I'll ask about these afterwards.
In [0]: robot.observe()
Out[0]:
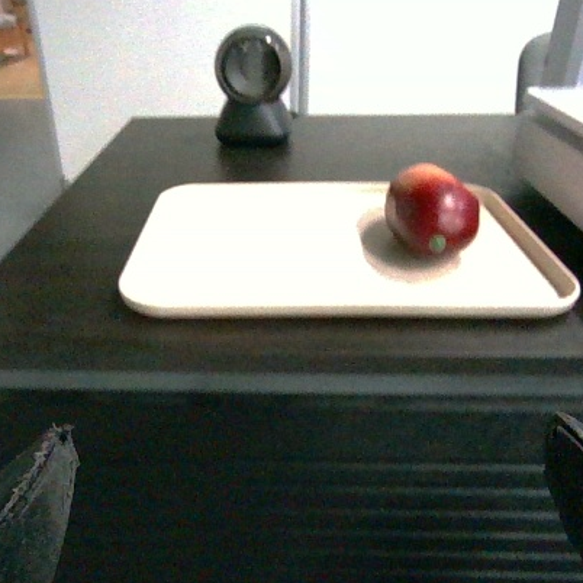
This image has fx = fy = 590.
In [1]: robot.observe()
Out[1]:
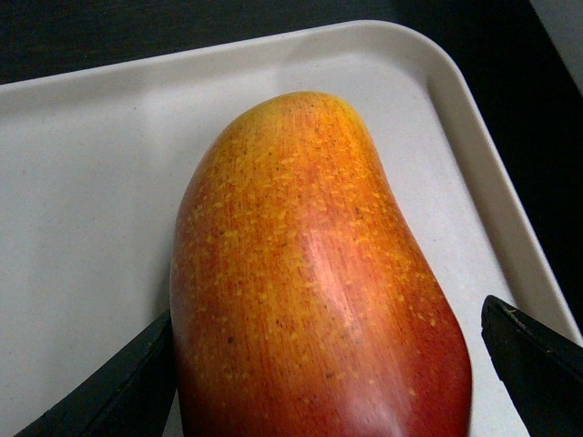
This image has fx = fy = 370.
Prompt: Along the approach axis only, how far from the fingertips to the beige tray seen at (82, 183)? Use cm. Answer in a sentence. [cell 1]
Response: Along the gripper's pointing direction, the beige tray seen at (82, 183) lies ahead of the fingertips by 4.2cm.

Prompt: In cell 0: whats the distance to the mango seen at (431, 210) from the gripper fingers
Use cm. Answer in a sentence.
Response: Distance from the claw tips to the mango seen at (431, 210) is estimated at 34.3cm.

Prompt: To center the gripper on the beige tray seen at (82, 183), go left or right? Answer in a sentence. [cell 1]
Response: With the gripper as reference, the beige tray seen at (82, 183) sits to the left.

